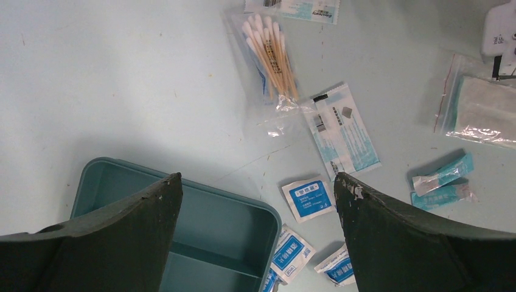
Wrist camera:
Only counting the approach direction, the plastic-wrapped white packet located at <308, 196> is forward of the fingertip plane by 67 mm.
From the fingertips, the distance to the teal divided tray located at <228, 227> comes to 171 mm.
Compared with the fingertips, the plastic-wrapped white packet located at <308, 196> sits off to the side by 57 mm right.
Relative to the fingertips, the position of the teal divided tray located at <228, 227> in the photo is lower.
